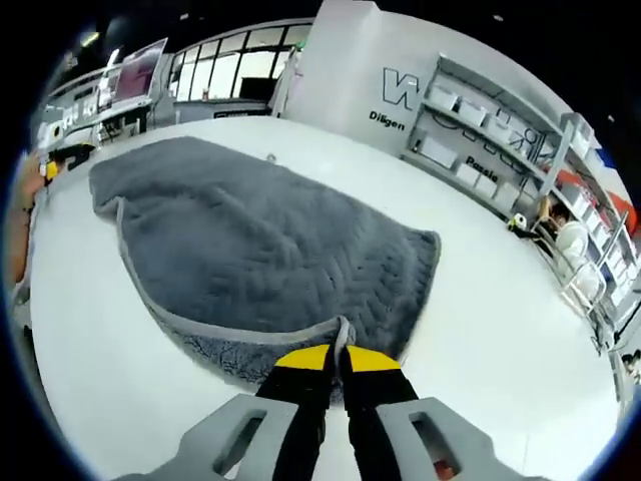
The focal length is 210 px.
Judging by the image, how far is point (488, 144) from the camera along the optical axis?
1736 mm

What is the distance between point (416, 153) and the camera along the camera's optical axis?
1.82 meters

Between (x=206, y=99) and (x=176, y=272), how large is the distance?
9.309 ft

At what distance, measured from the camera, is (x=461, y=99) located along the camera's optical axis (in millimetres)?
1395

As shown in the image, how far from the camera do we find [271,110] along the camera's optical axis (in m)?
2.21

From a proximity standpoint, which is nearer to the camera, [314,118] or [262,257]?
[262,257]

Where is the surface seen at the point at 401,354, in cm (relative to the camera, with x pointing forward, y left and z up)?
(14.8, -5.5, -8.3)

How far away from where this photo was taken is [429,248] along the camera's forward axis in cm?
27.8

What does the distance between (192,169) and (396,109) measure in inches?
100.07

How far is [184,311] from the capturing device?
128 millimetres

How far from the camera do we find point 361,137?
2.39 metres

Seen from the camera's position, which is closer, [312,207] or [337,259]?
[337,259]

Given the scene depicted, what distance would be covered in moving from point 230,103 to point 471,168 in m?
2.69

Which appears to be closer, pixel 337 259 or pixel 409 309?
pixel 409 309

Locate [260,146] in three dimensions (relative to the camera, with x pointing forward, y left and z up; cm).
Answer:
(48.3, 18.4, 26.9)

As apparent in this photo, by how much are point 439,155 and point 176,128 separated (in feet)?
7.31

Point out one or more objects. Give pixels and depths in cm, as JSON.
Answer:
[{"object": "towel", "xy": [260, 241], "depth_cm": 20.5}]

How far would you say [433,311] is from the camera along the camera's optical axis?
0.20m
